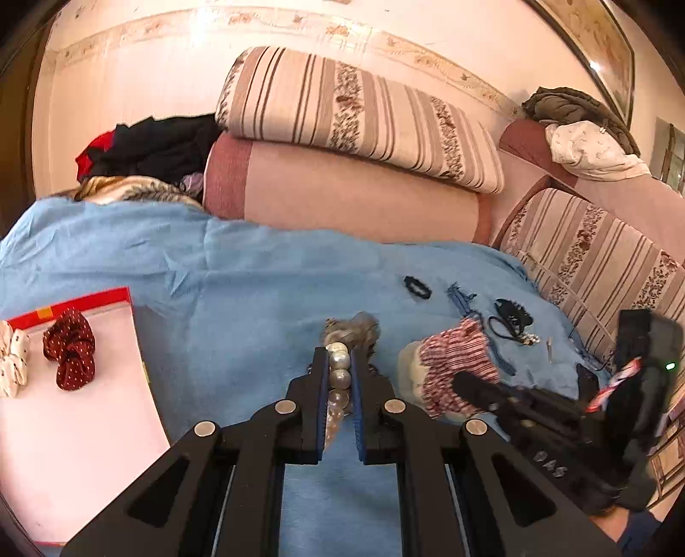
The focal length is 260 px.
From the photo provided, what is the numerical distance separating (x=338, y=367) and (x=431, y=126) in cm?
65.7

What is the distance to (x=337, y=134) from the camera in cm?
45.9

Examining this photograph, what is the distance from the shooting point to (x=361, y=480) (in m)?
0.188

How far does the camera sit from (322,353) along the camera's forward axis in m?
0.114

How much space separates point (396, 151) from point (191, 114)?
24.70 inches

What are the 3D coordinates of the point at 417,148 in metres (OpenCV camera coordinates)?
(0.171, -0.311, 0.514)

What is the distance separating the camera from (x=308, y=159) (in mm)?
518

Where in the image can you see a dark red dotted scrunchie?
[71,349]

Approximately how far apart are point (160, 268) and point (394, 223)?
0.518m

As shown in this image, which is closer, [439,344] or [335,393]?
[335,393]

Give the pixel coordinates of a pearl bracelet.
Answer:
(338,377)

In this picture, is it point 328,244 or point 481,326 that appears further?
point 328,244

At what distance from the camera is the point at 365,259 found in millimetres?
497

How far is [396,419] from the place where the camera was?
0.235ft

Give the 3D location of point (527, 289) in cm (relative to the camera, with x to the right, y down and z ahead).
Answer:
(52.4, 0.7, 60.4)

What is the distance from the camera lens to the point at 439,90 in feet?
2.223

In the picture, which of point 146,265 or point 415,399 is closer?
point 415,399

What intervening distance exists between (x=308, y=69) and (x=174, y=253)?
49.7 centimetres

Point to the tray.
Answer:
(86,407)

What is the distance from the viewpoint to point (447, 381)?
177 millimetres
